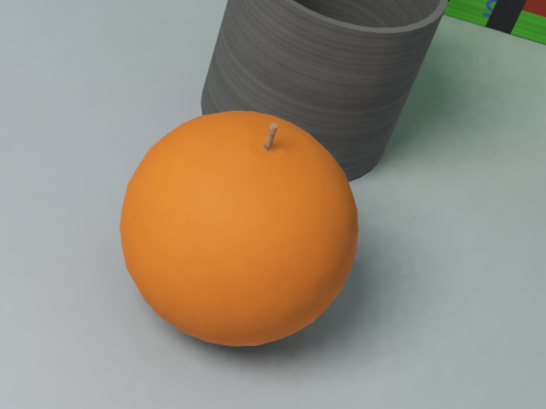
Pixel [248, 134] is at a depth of 413 mm.
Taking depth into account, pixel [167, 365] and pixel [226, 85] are 129 mm apart.
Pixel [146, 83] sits 537 mm from the camera.
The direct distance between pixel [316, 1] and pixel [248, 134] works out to 154 mm.
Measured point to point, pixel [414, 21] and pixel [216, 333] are 179 mm apart.
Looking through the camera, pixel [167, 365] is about 433 mm away.
